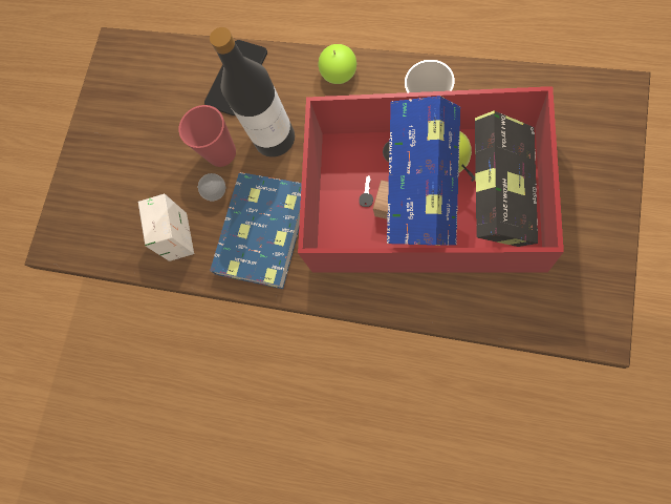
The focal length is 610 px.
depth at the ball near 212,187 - 1047 mm.
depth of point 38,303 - 1875 mm.
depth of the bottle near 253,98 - 911 mm.
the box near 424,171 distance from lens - 859 mm.
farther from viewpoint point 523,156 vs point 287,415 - Point 287,415.
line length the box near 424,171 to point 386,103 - 177 mm.
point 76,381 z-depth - 1789 mm.
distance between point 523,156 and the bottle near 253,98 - 415 mm.
